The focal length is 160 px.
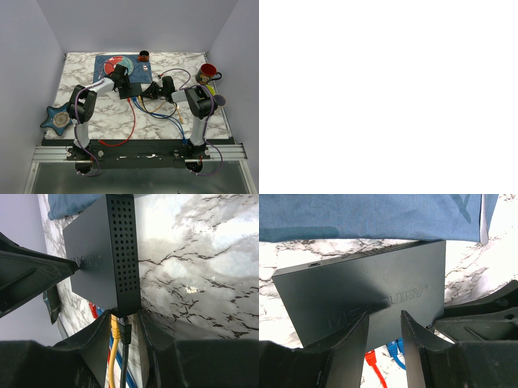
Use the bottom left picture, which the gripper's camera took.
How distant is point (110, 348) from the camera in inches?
8.50

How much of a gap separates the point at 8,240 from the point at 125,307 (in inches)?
7.08

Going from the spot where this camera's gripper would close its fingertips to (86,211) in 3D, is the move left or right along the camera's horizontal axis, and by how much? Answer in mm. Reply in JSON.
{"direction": "left", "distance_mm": 36}

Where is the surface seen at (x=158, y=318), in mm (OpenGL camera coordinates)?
(23, -23, -133)

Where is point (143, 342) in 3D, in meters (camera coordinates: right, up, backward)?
(0.006, -0.026, -0.081)

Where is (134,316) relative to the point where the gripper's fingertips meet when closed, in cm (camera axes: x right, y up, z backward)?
(1.0, -0.6, -1.3)

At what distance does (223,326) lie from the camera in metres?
0.087

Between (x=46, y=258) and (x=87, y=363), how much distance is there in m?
0.175

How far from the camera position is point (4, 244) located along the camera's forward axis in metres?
0.189

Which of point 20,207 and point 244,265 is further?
point 20,207

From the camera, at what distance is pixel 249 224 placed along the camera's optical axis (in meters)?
0.069

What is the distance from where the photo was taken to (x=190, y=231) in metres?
0.093

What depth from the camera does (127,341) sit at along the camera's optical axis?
0.158m

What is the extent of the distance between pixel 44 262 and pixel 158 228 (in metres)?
0.120

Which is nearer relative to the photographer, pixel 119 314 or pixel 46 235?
pixel 119 314

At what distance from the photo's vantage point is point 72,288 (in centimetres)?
25.8

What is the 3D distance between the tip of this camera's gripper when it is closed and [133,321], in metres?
0.022

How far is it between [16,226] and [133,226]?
616 mm

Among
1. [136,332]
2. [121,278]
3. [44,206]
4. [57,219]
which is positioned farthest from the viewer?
[44,206]

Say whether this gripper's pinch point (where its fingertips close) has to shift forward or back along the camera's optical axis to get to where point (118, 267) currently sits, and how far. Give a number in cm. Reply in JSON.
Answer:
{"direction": "back", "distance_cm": 1.9}

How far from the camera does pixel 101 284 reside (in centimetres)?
15.4

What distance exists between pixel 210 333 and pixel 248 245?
0.052m

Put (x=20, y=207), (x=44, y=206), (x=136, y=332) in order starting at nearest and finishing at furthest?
(x=136, y=332) < (x=44, y=206) < (x=20, y=207)

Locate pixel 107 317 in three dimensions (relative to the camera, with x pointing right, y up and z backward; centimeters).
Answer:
(-1.7, -2.0, -12.2)

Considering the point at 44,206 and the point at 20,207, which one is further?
the point at 20,207

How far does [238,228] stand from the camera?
0.073m
